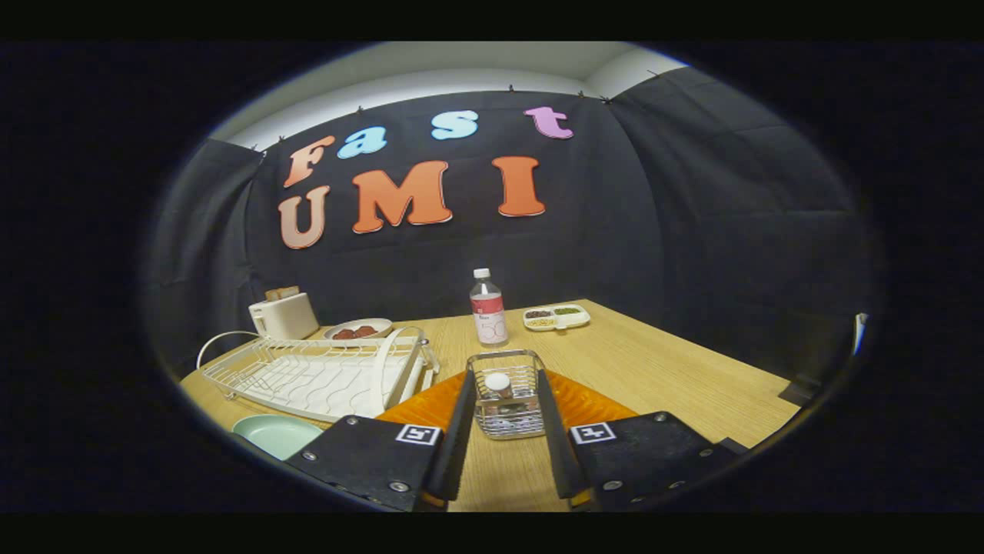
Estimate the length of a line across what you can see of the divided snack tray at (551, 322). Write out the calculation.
True size ≈ 16.1 cm
Edges: (523, 318), (588, 315)
Size in pixels = √((588 - 523)² + (318 - 315)²) = 65 px
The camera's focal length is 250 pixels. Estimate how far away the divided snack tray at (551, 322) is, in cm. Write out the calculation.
Distance = focal length × true size / size in pixels = 250 × 16.1 / 65 = 61.9 cm
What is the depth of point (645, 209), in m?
0.796
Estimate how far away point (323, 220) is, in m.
0.736
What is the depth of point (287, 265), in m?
0.751
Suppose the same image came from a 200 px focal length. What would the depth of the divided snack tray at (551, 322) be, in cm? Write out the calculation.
Distance = focal length × true size / size in pixels = 200 × 16.1 / 65 = 49.5 cm
